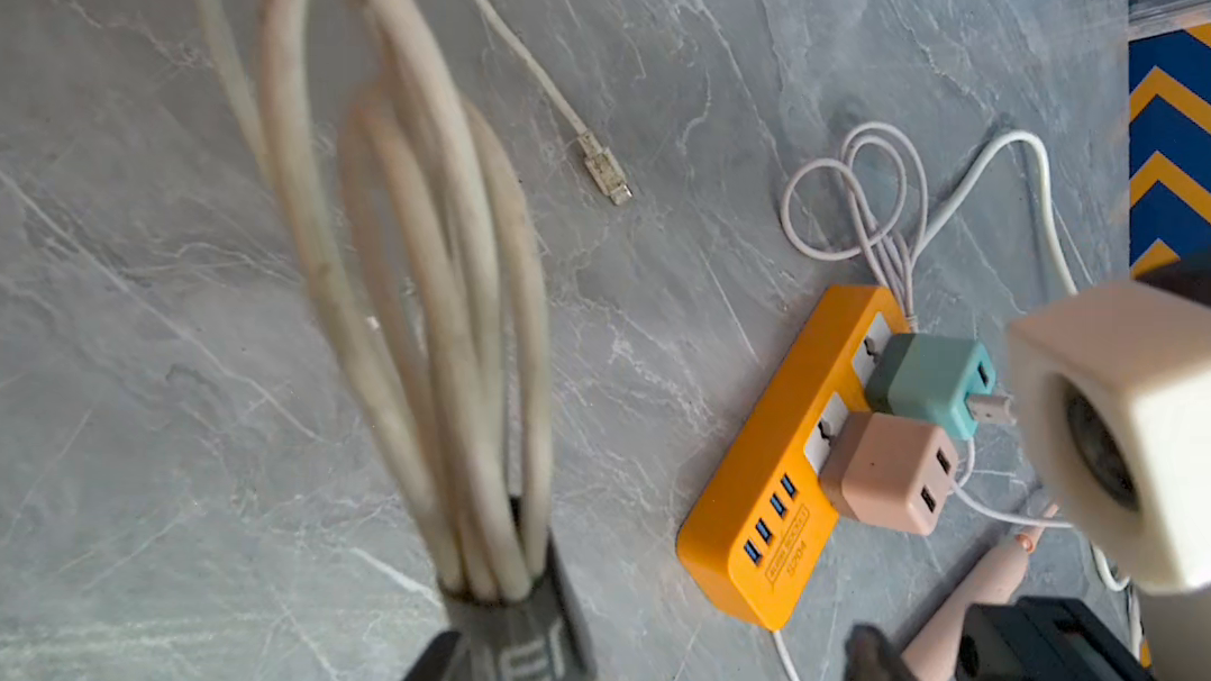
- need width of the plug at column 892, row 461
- 5.1 centimeters
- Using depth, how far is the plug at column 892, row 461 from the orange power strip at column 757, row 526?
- 6.3 centimeters
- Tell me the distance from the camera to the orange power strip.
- 31.3 centimeters
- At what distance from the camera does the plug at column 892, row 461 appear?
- 31.9 centimeters
